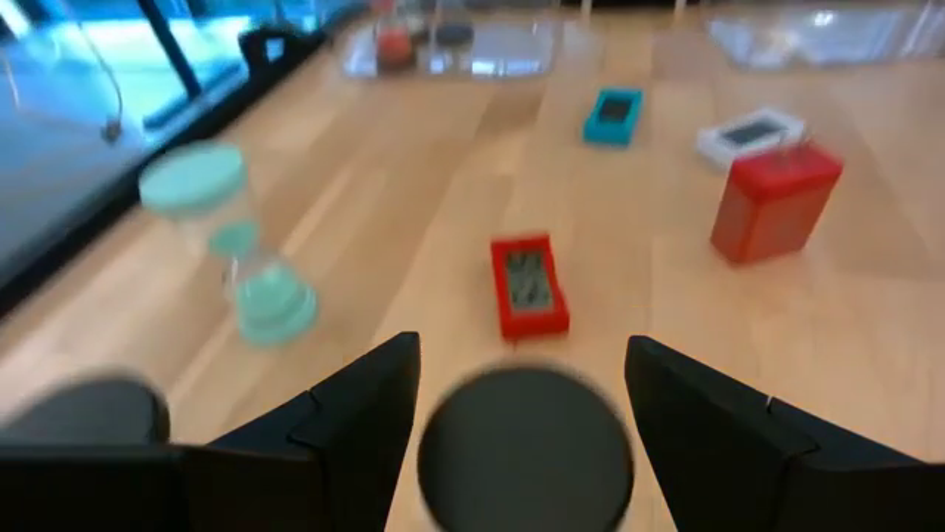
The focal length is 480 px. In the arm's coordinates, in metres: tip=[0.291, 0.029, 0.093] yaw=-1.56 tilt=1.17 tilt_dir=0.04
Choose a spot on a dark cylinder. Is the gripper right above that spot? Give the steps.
Dark cylinder: at (526, 458)
Going straight down, the gripper lands at: (521, 354)
Error right in the image ~ 0.000 m
Error up in the image ~ -0.024 m
Image right, in the arm's axes = (cos(yaw), sin(yaw)) = (cos(-1.56), sin(-1.56)) = (0.011, -1.000)
Image up, in the arm's axes = (-sin(yaw), cos(yaw)) = (1.000, 0.011)
Move = error right * image right + error up * image up = 0.000 * (0.011, -1.000) + (-0.024) * (1.000, 0.011) = (-0.024, 0.000) m
New position = tip + move = (0.291, 0.029) + (-0.024, 0.000) = (0.267, 0.029) m
Distance to move = sqrt((-0.024)**2 + 0.000**2) = 0.024 m
Lined up (within 0.02 m)? 0.024 >= 0.02, so no
